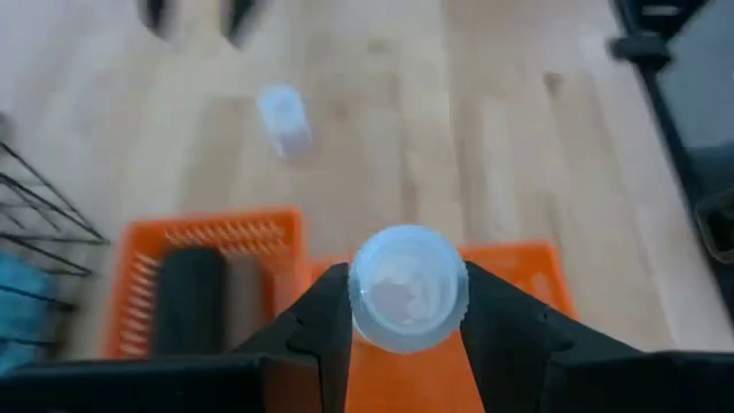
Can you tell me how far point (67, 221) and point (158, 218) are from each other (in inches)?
2.91

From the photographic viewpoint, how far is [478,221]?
0.29m

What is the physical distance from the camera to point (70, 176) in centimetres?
31.2

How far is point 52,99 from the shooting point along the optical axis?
34.6cm

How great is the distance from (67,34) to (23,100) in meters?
0.09

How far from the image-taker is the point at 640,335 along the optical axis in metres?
0.26

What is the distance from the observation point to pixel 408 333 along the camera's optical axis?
0.09 metres

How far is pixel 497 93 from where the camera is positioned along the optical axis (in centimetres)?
34.6

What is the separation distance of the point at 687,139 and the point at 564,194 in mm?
130

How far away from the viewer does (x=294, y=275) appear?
0.844 ft

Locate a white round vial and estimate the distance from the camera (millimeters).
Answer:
[407,286], 94 millimeters

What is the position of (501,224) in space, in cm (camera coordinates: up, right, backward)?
(-1.1, 10.3, -29.1)

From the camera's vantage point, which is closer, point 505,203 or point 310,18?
point 505,203

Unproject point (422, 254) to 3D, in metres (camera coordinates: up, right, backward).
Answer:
(-0.011, 0.014, -0.096)

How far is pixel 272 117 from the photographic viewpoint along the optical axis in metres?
0.28

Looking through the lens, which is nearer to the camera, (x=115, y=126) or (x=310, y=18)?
(x=115, y=126)

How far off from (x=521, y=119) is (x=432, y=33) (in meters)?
0.13

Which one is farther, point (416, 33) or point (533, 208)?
point (416, 33)
